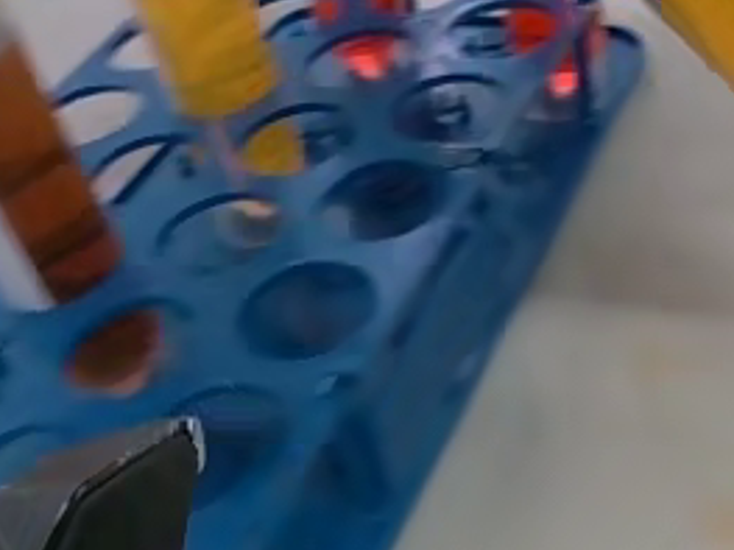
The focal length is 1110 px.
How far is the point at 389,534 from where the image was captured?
0.737 ft

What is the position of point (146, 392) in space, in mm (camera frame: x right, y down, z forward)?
(-41, 22, 210)

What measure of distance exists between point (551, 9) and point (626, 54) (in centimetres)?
6.0

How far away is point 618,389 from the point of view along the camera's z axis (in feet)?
0.809

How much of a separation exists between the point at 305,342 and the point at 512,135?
7.3 centimetres

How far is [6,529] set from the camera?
0.075m

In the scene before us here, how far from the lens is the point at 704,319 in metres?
0.254

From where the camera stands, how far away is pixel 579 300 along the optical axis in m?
0.272

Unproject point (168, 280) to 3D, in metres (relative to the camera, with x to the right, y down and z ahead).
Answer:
(-0.040, 0.002, 0.233)

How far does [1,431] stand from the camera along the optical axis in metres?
0.212

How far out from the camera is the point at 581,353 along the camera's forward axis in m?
0.258

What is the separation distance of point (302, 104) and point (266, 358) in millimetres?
84

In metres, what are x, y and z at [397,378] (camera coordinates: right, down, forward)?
(0.006, 0.021, 0.221)

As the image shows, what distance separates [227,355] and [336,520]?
0.128ft

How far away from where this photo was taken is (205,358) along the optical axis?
212 millimetres

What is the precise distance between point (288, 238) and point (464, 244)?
1.48 inches

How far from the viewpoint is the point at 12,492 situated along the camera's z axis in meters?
0.080
